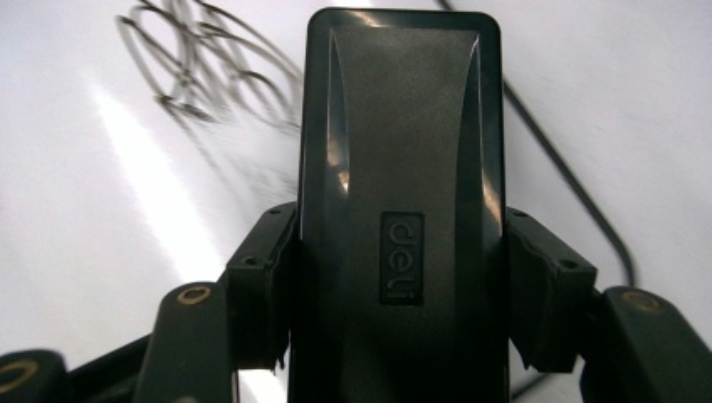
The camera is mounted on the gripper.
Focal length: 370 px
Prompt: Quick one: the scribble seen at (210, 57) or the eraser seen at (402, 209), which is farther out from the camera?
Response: the scribble

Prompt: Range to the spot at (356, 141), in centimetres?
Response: 7.7 cm

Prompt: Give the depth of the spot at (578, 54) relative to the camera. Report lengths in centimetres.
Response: 12.6 cm

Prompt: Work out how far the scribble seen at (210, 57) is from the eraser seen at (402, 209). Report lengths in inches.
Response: 3.5 in

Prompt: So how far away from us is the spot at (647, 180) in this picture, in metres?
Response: 0.120 m

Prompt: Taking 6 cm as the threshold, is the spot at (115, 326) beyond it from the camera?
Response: yes

